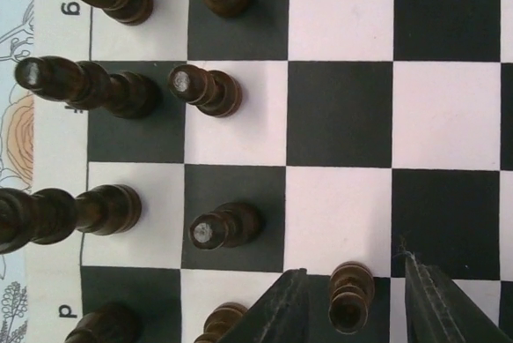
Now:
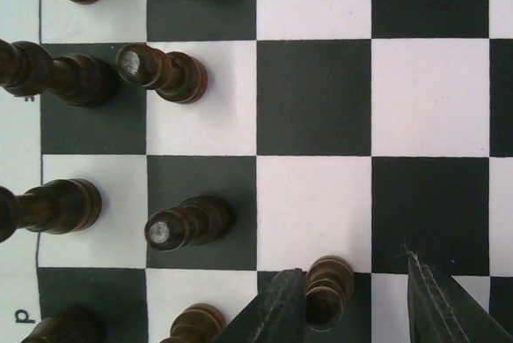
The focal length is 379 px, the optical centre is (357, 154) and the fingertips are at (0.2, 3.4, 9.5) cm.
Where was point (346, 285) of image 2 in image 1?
[368, 290]
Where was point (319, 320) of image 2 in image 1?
[347, 324]
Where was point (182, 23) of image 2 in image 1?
[220, 44]
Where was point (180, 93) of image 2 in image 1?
[219, 108]
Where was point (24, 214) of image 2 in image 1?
[81, 216]
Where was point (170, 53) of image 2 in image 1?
[210, 71]
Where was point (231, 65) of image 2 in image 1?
[264, 83]
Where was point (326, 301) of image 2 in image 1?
[353, 306]
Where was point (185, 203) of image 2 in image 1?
[221, 208]
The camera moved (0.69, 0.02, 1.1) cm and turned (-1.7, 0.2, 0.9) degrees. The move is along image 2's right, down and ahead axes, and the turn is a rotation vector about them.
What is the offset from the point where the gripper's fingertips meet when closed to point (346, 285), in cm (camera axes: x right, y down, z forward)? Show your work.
In image 1: (368, 290)
Lens distortion: small
Corrected for the turn = (368, 290) rotated by (1.7, -0.2, -0.9) degrees = (369, 277)
Parallax in x = 369 - 346 = 23 px
Pixels from centre = 369 - 357 = 12 px
Depth = (focal length * move right - pixels from centre * move ahead) / parallax = (379 * 0.69 - 12 * 1.1) / 23 = (261.51 - 13.2) / 23 = 248.31 / 23 = 10.8 cm
Right of the camera = (x - centre x) * depth / focal length = (346 - 357) * 10.8 / 379 = -0.3 cm
Down from the camera = (y - centre y) * depth / focal length = (285 - 154) * 10.8 / 379 = 3.7 cm
Offset = (right, down, depth) - fingertips = (-0.3, 3.7, 10.8) - (0.2, 3.4, 9.5) = (-0.5, 0.3, 1.3) cm
Between the fingers? maybe
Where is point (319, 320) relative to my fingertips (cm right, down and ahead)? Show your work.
In image 1: (347, 324)
Lens distortion: small
Corrected for the turn = (347, 324) rotated by (1.7, -0.2, -0.9) degrees = (348, 311)
Parallax in x = 348 - 319 = 29 px
Pixels from centre = 348 - 357 = -9 px
Depth = (focal length * move right - pixels from centre * move ahead) / parallax = (379 * 0.69 - (-9) * 1.1) / 29 = (261.51 - (-9.9)) / 29 = 271.41 / 29 = 9.4 cm
Right of the camera = (x - centre x) * depth / focal length = (319 - 357) * 9.4 / 379 = -0.9 cm
Down from the camera = (y - centre y) * depth / focal length = (320 - 154) * 9.4 / 379 = 4.1 cm
Offset = (right, down, depth) - fingertips = (-0.9, 4.1, 9.4) - (0.2, 3.4, 9.5) = (-1.1, 0.7, -0.1) cm
Between the fingers? yes
